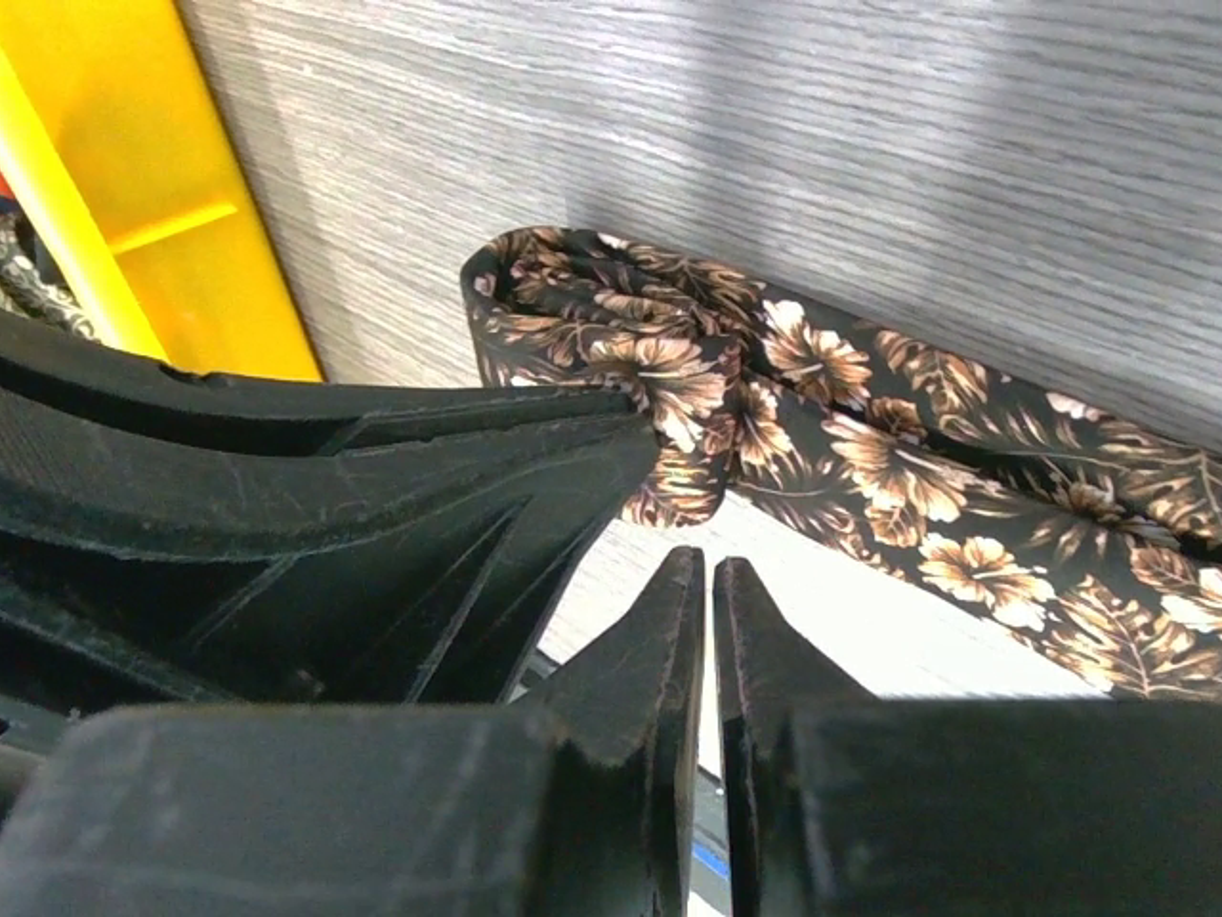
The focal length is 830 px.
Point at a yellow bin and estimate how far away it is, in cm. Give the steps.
Position in the image: (73, 75)
Opposite edges: (35, 224), (228, 147)
Size in pixels = sqrt((228 - 35)^2 + (224 - 147)^2) = 208 px
True size ≈ 6.0 cm
Depth = focal length * true size / size in pixels = 830 * 6.0 / 208 = 23.9 cm
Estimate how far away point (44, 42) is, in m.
0.212
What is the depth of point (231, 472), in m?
0.099
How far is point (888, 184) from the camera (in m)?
0.133
